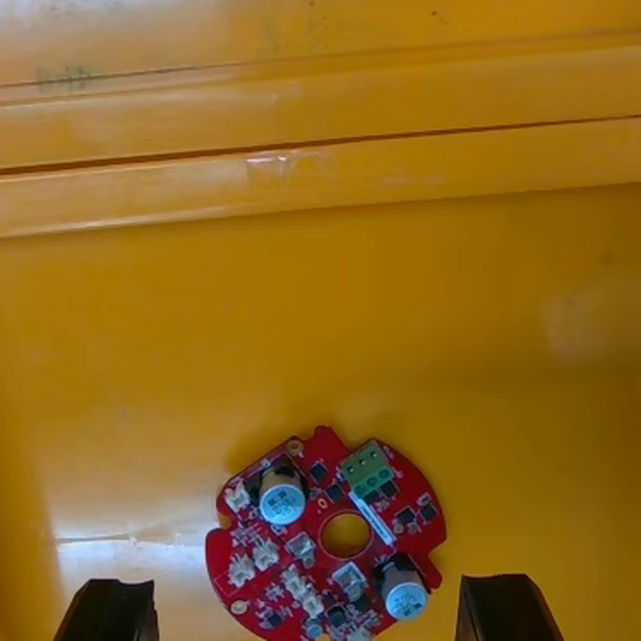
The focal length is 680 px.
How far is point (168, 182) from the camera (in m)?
0.159
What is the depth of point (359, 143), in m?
0.156
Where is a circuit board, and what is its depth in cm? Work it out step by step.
Position in the image: (326, 539)
Edge pixels: (231, 615), (421, 473)
Span in pixels = sqrt((421 - 231)**2 + (615 - 473)**2) = 237 px
True span ~ 9.1 cm
Depth = focal length * true span / span in pixels = 680 * 9.1 / 237 = 26.1 cm
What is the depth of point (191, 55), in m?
0.212
